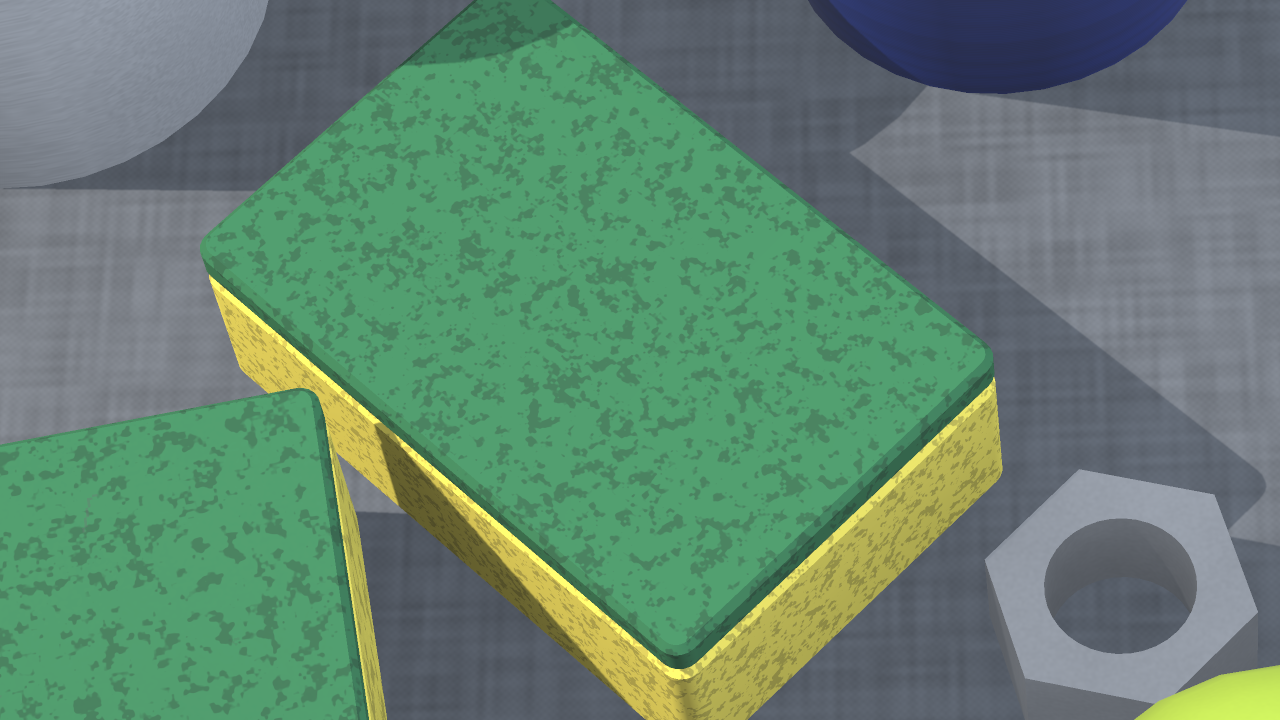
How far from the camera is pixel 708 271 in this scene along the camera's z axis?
674 mm

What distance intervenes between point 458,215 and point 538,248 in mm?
13

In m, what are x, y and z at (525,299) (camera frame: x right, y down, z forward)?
(-0.015, -0.008, 0.675)

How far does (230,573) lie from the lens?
25.83 inches

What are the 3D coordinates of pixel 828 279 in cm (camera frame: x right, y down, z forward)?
(2.5, -1.1, 67.2)

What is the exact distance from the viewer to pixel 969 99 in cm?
72.4

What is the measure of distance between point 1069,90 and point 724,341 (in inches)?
3.26

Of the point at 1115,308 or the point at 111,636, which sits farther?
the point at 1115,308

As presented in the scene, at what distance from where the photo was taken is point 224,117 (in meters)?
0.74

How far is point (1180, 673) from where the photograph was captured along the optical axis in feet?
2.15

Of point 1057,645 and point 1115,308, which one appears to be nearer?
point 1057,645

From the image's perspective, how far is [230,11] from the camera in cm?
73.0

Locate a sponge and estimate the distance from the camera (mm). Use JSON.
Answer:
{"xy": [609, 359], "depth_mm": 669}

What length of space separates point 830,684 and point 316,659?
0.07 metres

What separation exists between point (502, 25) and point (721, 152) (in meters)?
0.04

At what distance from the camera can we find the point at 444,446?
0.67 metres

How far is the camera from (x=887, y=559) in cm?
67.8
